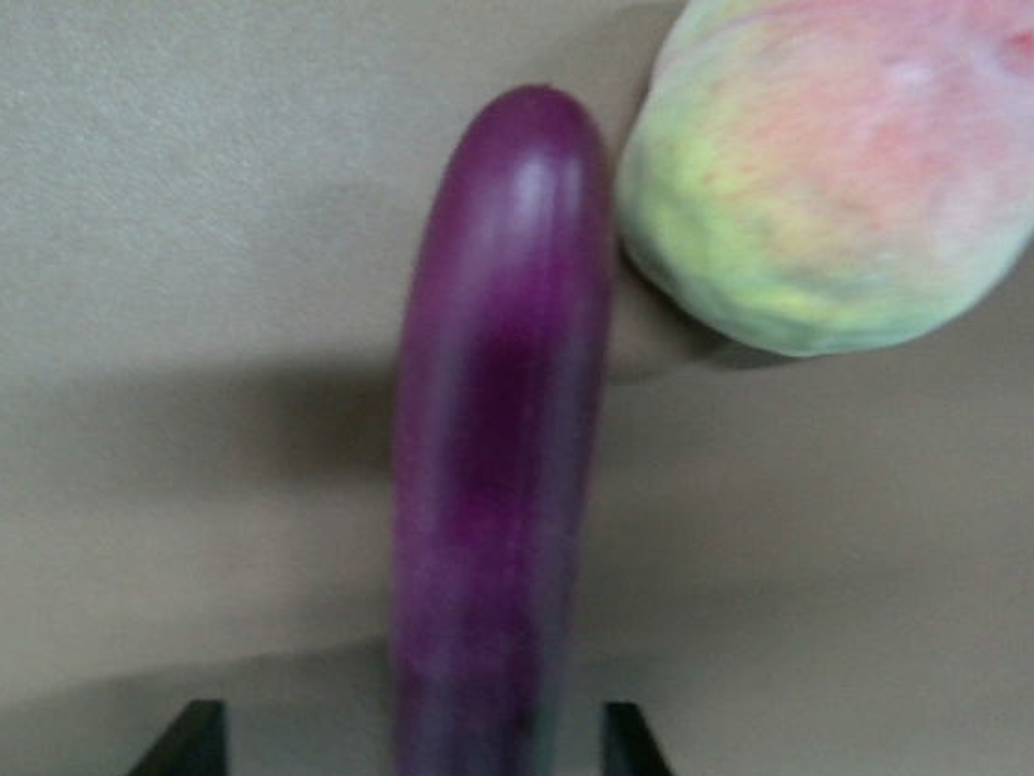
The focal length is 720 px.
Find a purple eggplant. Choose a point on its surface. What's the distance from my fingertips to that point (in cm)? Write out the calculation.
Where the fingertips would meet: pixel (415, 725), depth ≈ 16.4 cm
Purple eggplant: pixel (511, 297), depth ≈ 12.4 cm
Forward = object depth − fingertip depth = 12.4 − 16.4 = -4.0 cm
Right of the fingertips ≈ 1.9 cm
Down from the fingertips ≈ -8.9 cm
Distance = √(forward² + right² + down²) = √((-4.0)² + 1.9² + (-8.9)²) = 9.9 cm
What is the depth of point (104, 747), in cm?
17.2
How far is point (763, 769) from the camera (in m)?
0.209
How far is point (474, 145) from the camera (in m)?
0.126
